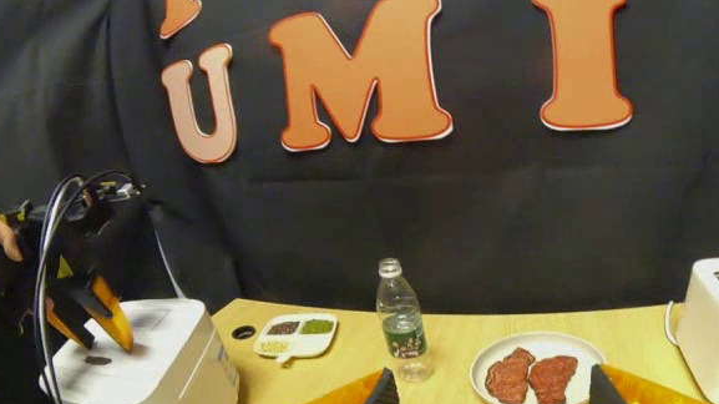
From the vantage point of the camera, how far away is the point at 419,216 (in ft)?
2.458

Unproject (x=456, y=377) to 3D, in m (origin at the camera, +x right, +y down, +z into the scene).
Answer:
(0.130, 0.304, 0.545)

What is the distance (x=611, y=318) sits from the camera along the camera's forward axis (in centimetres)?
56.9

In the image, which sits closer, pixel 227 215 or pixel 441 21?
pixel 441 21

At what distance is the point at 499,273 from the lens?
71.3cm

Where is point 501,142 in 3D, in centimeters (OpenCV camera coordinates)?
(23.9, -11.6, 64.3)

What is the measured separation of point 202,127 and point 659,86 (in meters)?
0.985

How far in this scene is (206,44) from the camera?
2.823 ft

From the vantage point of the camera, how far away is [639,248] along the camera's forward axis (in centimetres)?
58.0

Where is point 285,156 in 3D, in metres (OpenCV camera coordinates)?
(-0.160, -0.106, 0.840)

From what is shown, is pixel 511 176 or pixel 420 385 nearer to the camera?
pixel 420 385

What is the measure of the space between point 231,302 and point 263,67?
0.678m

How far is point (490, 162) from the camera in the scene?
0.661m

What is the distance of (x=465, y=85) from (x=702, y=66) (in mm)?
426

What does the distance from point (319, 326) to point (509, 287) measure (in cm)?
39.0

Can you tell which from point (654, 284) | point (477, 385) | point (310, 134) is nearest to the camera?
point (477, 385)

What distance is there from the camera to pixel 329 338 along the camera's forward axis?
725 mm

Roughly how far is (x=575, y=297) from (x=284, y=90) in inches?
29.24

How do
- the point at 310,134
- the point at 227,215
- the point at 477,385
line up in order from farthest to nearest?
the point at 227,215 → the point at 310,134 → the point at 477,385

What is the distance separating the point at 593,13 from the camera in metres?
0.510

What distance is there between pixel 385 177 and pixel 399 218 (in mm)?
94

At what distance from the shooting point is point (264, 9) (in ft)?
2.510
